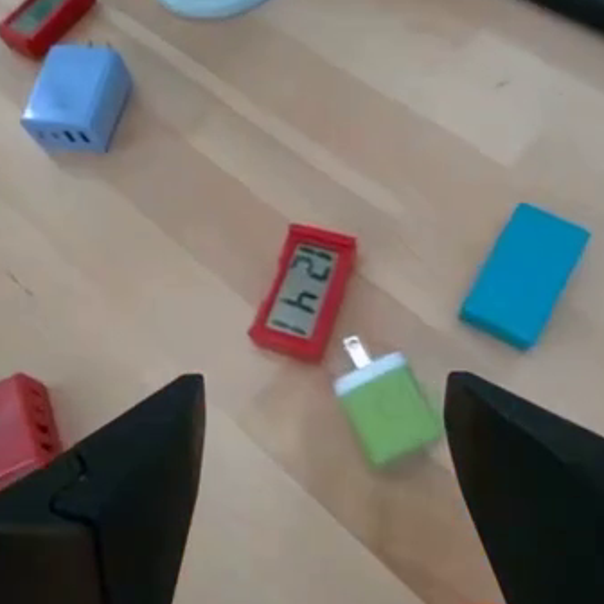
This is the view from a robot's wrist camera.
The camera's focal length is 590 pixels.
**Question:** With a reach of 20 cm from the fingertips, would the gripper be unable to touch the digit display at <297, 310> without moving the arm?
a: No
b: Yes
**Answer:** a

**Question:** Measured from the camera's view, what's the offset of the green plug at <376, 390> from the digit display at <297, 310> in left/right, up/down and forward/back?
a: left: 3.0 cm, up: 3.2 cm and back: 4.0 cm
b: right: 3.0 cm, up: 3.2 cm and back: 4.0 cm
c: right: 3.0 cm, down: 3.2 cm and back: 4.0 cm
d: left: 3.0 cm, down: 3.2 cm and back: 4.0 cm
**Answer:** c

